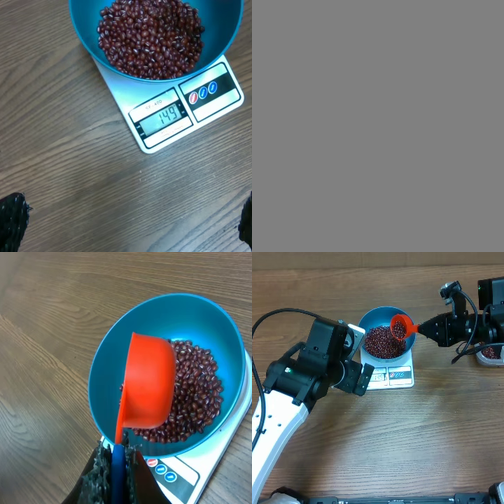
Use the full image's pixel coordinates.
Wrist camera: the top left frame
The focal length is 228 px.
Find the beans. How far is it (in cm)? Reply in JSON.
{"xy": [148, 35], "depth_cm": 25.5}
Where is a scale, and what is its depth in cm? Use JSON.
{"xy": [220, 96], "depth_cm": 29.5}
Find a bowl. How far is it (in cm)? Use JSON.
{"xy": [229, 20], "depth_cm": 23.0}
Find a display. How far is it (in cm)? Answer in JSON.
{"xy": [160, 115], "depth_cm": 29.0}
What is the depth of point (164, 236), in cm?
29.4
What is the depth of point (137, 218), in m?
0.296
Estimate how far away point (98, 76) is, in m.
0.313
